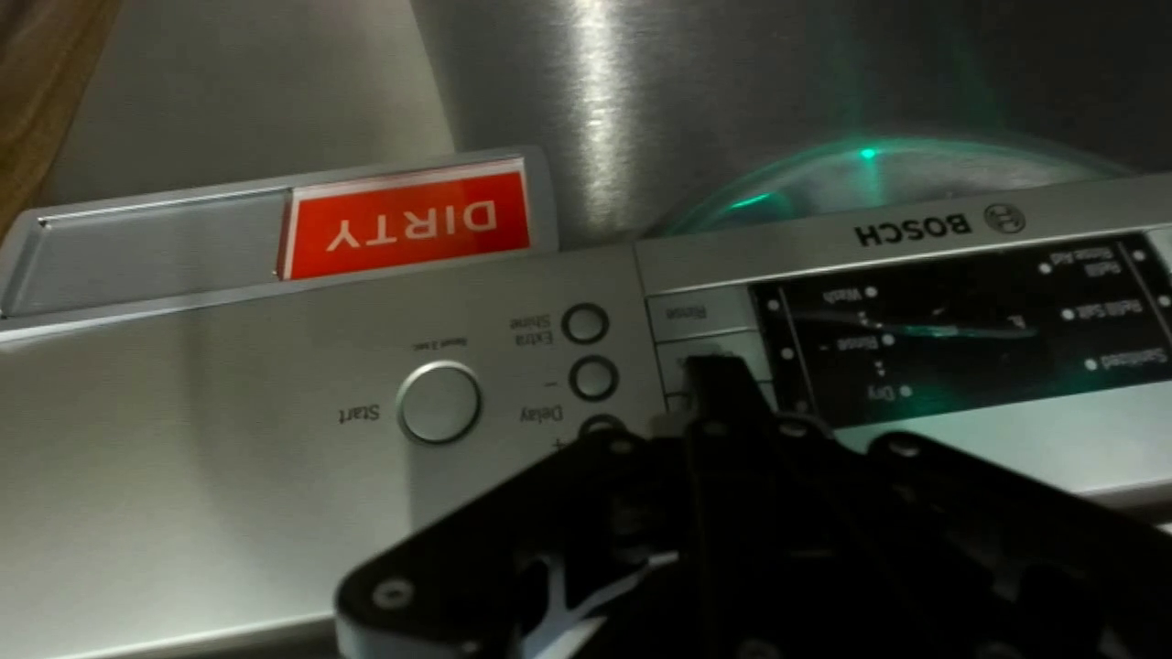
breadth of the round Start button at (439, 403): 2 centimeters.
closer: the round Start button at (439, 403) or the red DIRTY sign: The round Start button.
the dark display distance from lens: 19 centimeters.
